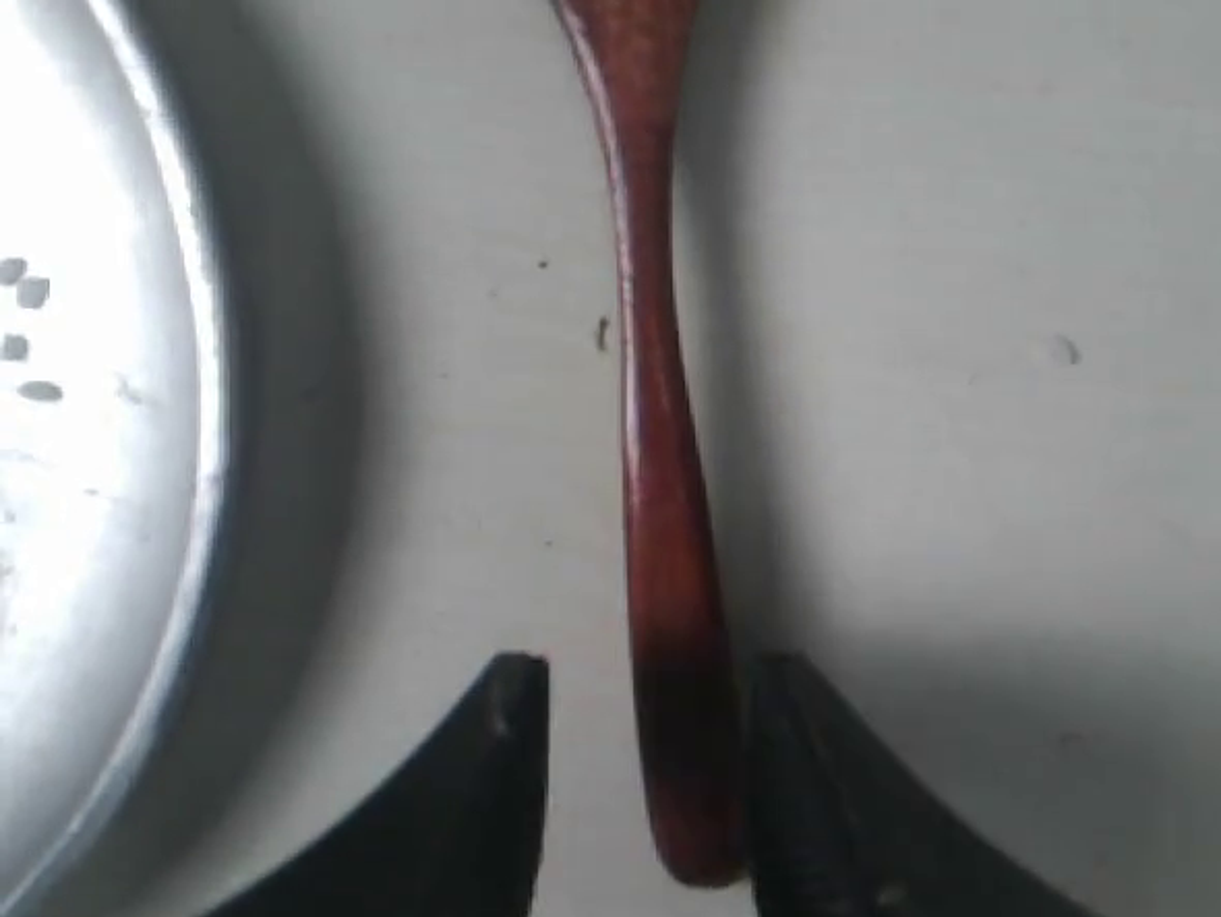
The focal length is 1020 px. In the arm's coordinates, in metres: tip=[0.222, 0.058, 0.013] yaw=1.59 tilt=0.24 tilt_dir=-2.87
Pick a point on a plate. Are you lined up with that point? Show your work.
Plate: at (112, 321)
Spot straight below the gripper: (659, 684)
Error right in the image: about -0.078 m
Error up in the image: about 0.046 m
Image right, in the arm's axes = (cos(yaw), sin(yaw)) = (cos(1.59), sin(1.59)) = (-0.019, 1.000)
Image up, in the arm's axes = (-sin(yaw), cos(yaw)) = (-1.000, -0.019)
Move = error right * image right + error up * image up = -0.078 * (-0.019, 1.000) + 0.046 * (-1.000, -0.019) = (-0.045, -0.079) m
New position = tip + move = (0.222, 0.058) + (-0.045, -0.079) = (0.177, -0.021) m
Length of the move = sqrt((-0.045)^2 + (-0.079)^2) = 0.091 m
Lined up (within 0.02 m)? 0.091 >= 0.02, so no
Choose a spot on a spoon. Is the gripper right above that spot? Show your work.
Spoon: at (628, 42)
Spot straight below the gripper: (659, 684)
Error right in the image: about -0.006 m
Error up in the image: about 0.082 m
Image right, in the arm's axes = (cos(yaw), sin(yaw)) = (cos(1.59), sin(1.59)) = (-0.019, 1.000)
Image up, in the arm's axes = (-sin(yaw), cos(yaw)) = (-1.000, -0.019)
Move = error right * image right + error up * image up = -0.006 * (-0.019, 1.000) + 0.082 * (-1.000, -0.019) = (-0.082, -0.008) m
New position = tip + move = (0.222, 0.058) + (-0.082, -0.008) = (0.140, 0.050) m
Length of the move = sqrt((-0.082)^2 + (-0.008)^2) = 0.082 m
Lined up (within 0.02 m)? 0.082 >= 0.02, so no
